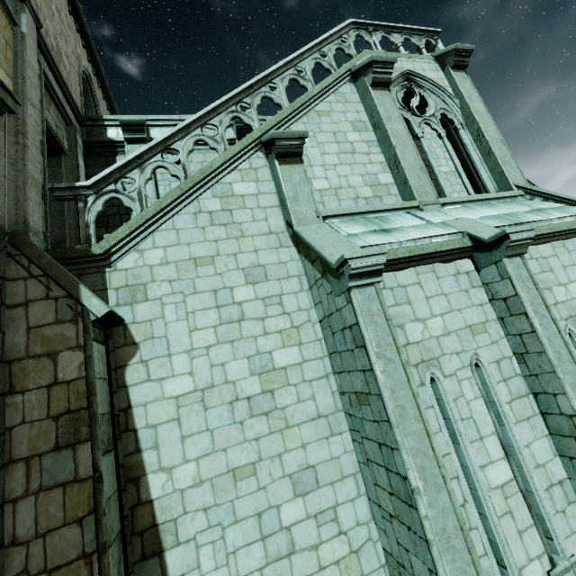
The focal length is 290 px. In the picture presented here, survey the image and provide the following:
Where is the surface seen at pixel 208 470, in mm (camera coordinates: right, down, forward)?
(-1225, 2803, 4430)

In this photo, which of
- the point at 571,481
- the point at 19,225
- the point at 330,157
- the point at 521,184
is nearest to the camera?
the point at 19,225

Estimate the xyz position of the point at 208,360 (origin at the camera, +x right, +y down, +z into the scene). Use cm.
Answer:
(-136, 124, 493)

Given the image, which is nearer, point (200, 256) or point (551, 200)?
point (200, 256)

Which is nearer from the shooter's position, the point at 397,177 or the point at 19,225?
the point at 19,225

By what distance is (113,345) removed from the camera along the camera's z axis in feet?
15.4

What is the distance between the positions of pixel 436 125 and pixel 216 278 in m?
7.88

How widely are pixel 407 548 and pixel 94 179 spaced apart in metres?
7.60

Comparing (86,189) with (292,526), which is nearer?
(292,526)

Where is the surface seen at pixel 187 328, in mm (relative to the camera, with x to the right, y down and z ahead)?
(-1750, 699, 5023)

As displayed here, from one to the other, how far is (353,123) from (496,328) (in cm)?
598

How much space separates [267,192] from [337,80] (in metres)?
4.23

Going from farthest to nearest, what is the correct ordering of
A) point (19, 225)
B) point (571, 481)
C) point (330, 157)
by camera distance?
point (330, 157) > point (571, 481) > point (19, 225)

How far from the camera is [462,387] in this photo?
4.75m

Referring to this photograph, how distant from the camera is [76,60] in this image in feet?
32.4

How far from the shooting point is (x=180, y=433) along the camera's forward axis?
4.50 m

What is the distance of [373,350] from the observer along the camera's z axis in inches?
156

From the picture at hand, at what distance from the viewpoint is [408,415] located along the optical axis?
12.5 feet

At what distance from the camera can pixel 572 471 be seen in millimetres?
4582

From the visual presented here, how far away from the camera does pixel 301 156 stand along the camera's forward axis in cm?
626

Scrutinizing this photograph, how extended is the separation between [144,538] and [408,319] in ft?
16.7

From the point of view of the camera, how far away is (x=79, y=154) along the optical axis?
25.5ft

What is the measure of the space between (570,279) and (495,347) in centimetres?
283
